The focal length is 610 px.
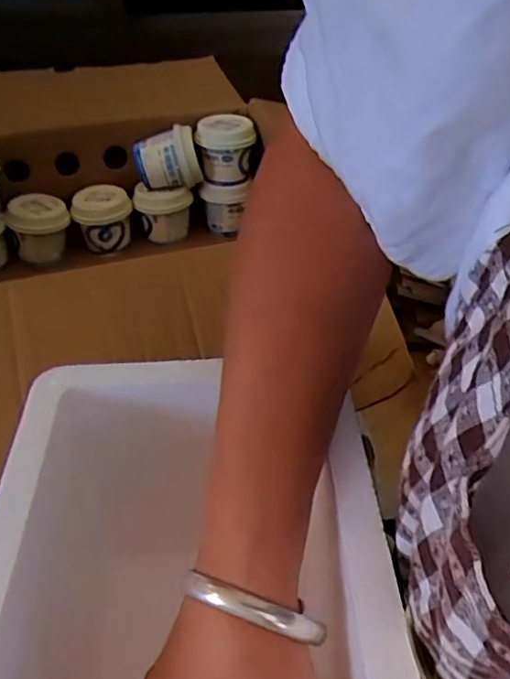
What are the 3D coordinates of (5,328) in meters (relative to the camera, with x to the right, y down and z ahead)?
(-0.180, -0.008, 0.436)

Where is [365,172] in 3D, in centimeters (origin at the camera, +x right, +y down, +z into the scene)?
(3.7, -5.6, 20.2)

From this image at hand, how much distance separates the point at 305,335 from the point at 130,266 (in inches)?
8.93

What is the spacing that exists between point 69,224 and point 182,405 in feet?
1.488

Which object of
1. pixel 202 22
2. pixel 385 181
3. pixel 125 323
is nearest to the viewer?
pixel 385 181

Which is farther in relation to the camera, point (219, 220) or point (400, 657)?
point (219, 220)

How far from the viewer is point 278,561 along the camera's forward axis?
9.39 inches

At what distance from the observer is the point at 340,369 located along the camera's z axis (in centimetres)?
26.7

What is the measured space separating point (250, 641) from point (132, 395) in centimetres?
14.1

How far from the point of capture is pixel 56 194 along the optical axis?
0.721 metres

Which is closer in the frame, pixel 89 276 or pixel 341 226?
pixel 341 226

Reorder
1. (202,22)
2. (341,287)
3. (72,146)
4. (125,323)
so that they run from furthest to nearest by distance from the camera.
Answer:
(202,22) > (72,146) > (125,323) > (341,287)

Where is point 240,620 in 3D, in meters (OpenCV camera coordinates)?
(-0.006, 0.106, 0.230)

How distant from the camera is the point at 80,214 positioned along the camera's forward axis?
0.695 m

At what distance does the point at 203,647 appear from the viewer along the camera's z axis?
23.0cm

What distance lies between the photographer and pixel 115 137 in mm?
699

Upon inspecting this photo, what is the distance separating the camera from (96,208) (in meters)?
0.690

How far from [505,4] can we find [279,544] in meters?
0.194

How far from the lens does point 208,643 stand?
230 mm

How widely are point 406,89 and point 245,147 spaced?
530 millimetres

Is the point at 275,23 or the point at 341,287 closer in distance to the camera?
the point at 341,287

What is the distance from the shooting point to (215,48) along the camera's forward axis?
136.6 cm

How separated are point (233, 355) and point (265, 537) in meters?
0.075
